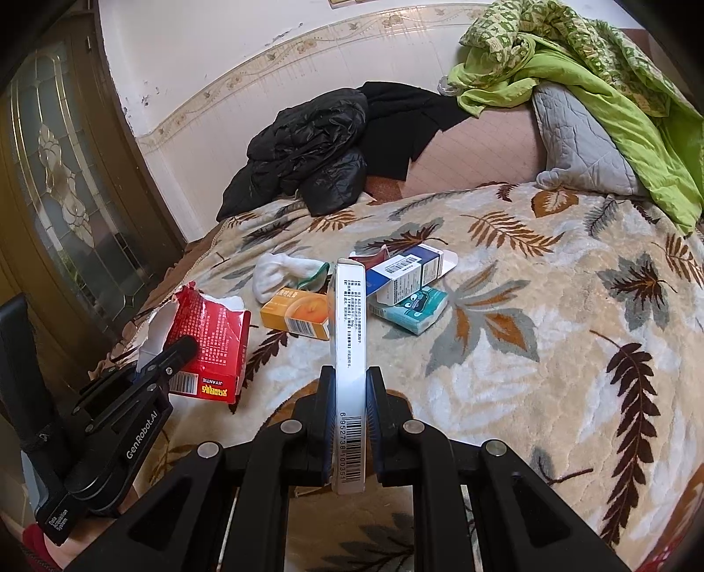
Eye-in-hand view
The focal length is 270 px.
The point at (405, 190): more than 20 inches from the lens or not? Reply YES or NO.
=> YES
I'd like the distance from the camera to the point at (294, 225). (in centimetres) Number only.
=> 58.8
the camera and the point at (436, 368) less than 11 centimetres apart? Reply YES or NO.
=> NO
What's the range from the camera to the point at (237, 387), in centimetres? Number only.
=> 19.8
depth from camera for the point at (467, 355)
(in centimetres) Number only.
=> 21.8
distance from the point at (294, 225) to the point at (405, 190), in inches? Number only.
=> 10.8
